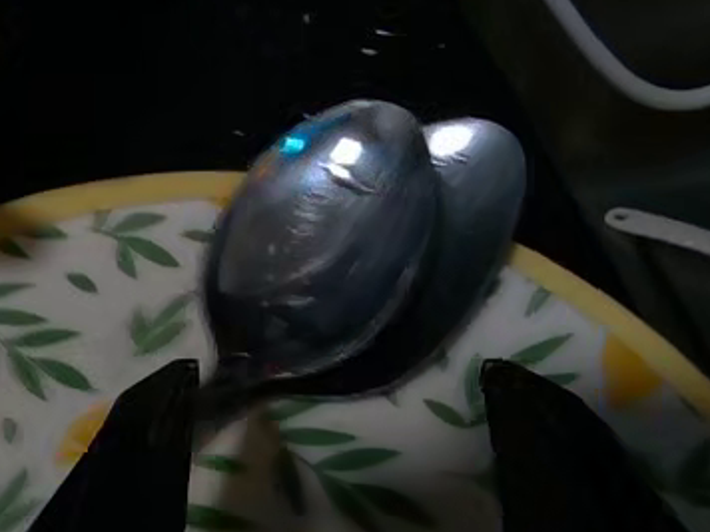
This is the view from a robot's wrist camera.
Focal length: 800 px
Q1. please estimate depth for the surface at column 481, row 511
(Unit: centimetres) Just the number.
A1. 13.6

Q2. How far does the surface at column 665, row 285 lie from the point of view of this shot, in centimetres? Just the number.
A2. 49.2

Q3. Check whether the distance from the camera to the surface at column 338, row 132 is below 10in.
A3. yes

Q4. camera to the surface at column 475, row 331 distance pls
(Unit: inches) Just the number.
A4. 6.3

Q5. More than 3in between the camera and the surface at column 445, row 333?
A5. yes

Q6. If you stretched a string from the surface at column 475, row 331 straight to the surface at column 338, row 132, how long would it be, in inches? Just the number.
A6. 1.9

